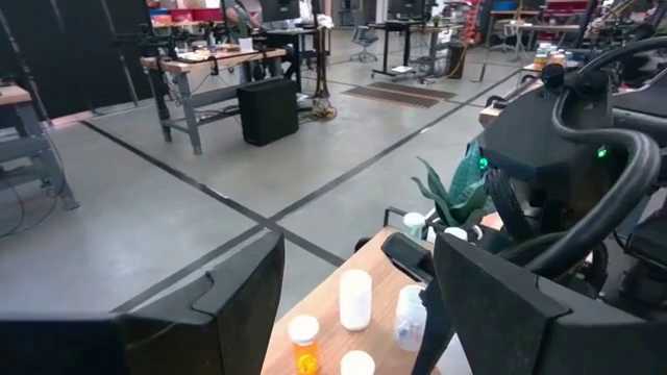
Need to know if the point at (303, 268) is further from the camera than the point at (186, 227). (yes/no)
No.
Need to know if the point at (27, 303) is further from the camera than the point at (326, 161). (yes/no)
No.
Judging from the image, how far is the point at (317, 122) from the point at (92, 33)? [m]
Straight line: 2.9 metres.
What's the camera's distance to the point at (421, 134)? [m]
3.7 metres, roughly.
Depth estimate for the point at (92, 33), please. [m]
About 4.0 metres from the camera.
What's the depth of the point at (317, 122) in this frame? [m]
I'd say 4.1 metres.
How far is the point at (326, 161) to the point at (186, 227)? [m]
Around 1.4 metres, point to point.
